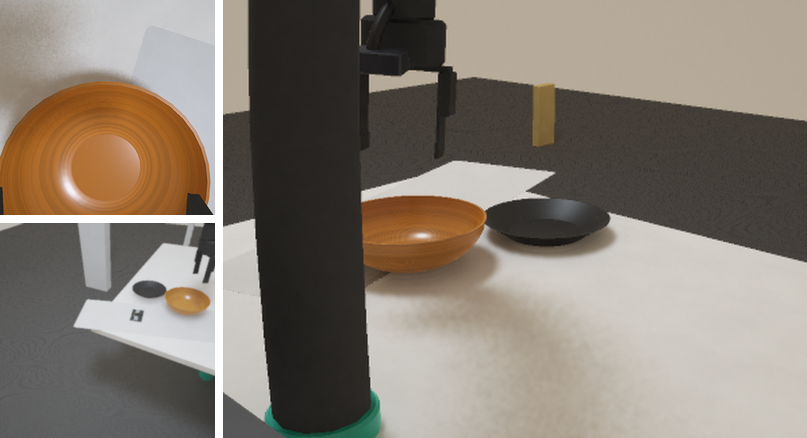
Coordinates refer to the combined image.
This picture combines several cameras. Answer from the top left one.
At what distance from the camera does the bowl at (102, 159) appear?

0.246 meters.

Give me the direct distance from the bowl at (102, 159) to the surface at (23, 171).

0.082 meters.

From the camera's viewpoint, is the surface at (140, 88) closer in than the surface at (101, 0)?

Yep.

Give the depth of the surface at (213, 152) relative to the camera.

0.250 meters.

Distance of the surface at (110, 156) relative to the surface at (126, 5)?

0.168 meters.

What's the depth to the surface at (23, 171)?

0.220 meters.

